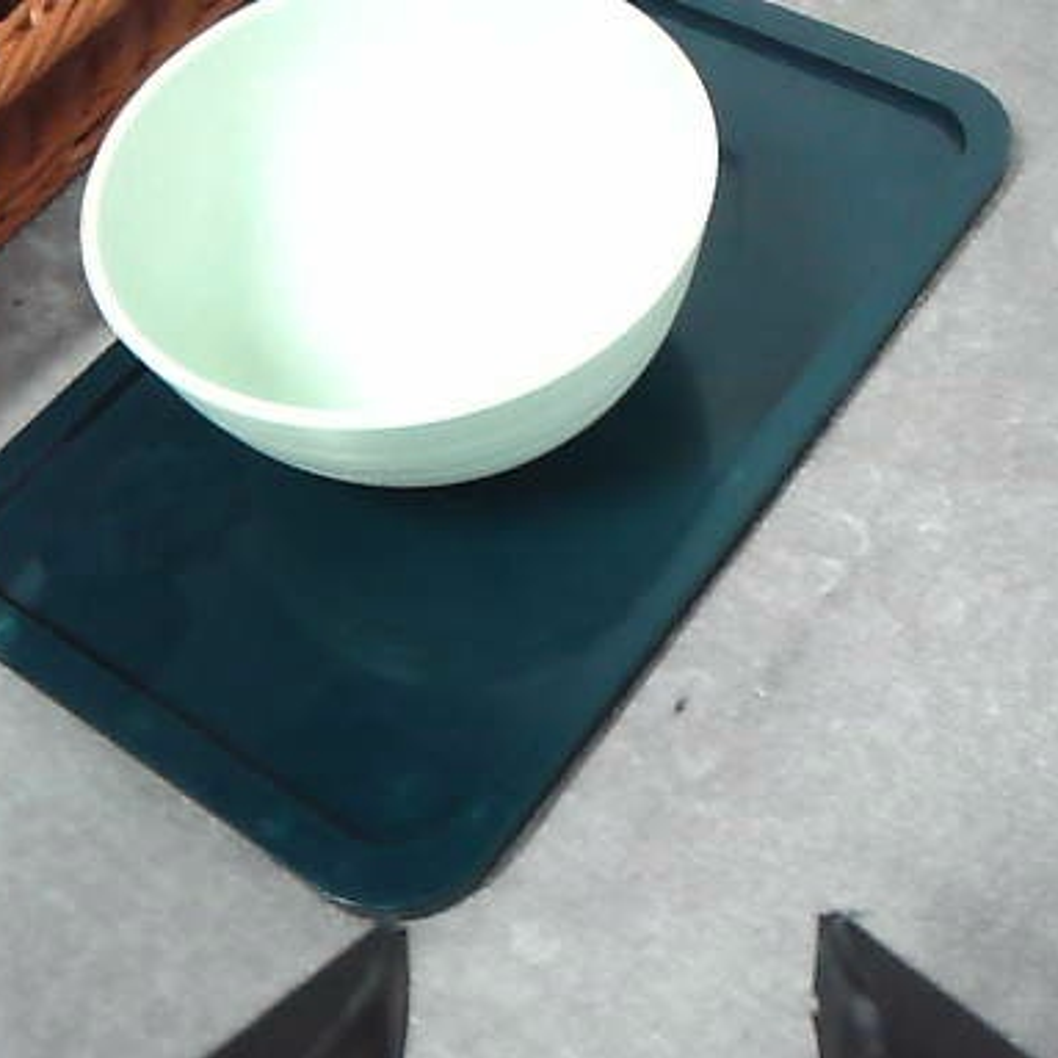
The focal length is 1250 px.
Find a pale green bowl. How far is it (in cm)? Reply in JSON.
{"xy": [404, 222], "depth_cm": 31.6}
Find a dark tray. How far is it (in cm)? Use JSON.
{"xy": [529, 636], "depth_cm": 27.7}
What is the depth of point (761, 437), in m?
0.292
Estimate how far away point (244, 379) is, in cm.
28.5
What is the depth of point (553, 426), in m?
0.251
